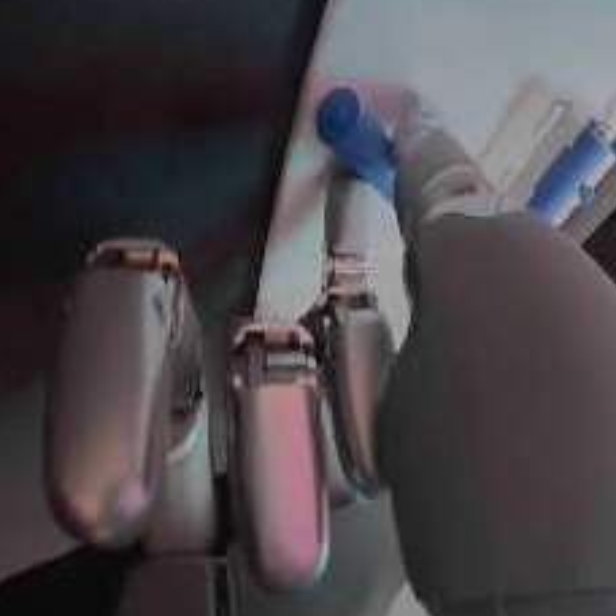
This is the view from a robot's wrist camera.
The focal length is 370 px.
At what distance from the camera does the spot at (260, 63) appear? (in mm)
87 millimeters
i need the depth for the spot at (171, 187)
(in mm)
104 millimeters
How far does the spot at (398, 25) lie from the point of view of this shot? (in mm)
88 millimeters
What depth would a depth sensor at the camera report for the spot at (349, 120)? (in mm)
99 millimeters
Work out whether the spot at (220, 158) or the spot at (360, 9) is the more distant one.
The spot at (220, 158)
From the camera, how far is the spot at (171, 120)? (in mm)
89 millimeters
If you stretched a string from the spot at (220, 158) straight to the spot at (360, 9), how long would it be? (in mm)
51 millimeters
